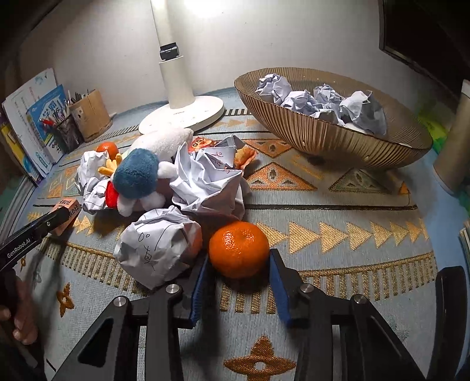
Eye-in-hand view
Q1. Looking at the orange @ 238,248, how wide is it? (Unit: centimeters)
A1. Roughly 3.7 cm.

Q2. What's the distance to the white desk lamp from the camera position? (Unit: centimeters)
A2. Roughly 27.7 cm.

